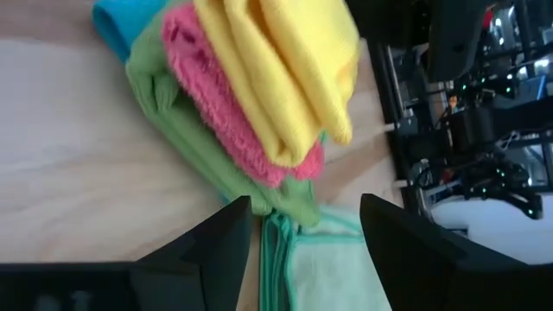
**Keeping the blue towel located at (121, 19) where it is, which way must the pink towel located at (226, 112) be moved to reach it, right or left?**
Left.

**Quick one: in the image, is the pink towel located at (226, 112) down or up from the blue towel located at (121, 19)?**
Down.

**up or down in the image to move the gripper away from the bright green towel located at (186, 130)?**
Down.

